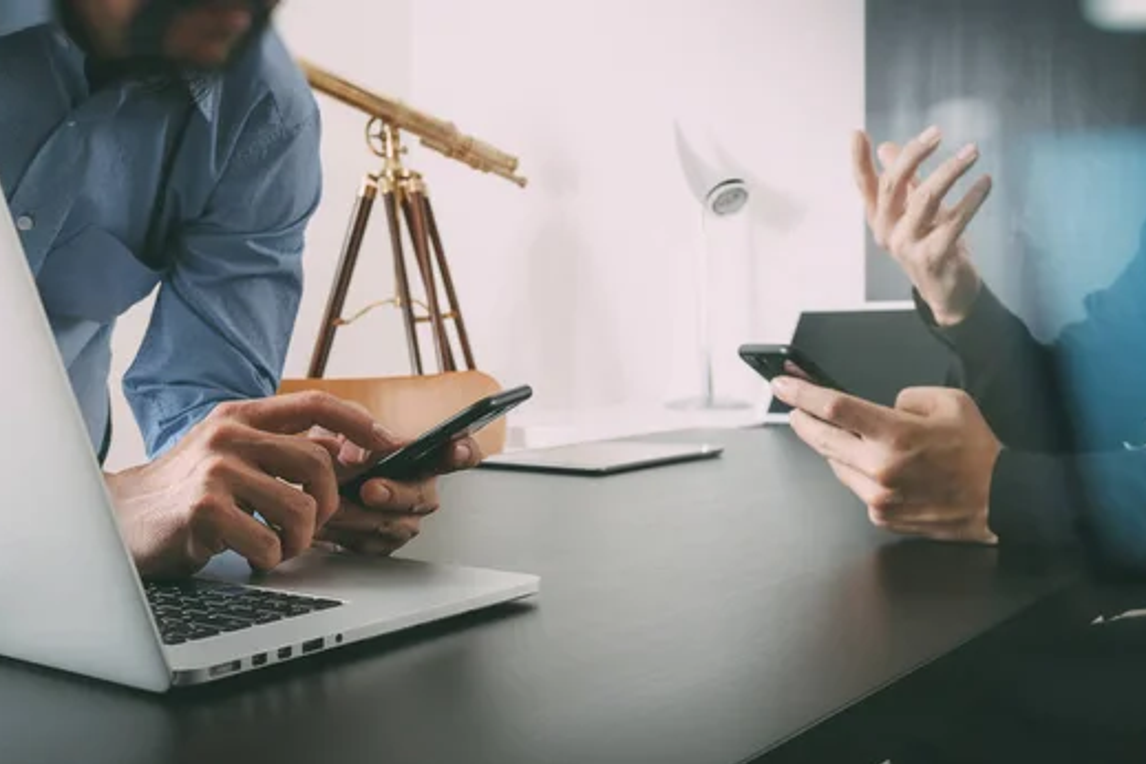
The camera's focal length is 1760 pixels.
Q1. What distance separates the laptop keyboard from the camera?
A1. 3.3 ft.

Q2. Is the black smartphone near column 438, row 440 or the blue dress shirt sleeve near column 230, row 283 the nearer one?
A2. The black smartphone.

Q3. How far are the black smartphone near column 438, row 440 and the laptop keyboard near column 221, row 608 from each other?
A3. 0.6 ft.

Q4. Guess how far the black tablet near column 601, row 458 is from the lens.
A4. 5.4 ft.

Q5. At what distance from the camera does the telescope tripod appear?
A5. 9.0 ft.

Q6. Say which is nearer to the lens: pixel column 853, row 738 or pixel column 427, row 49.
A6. Pixel column 853, row 738.

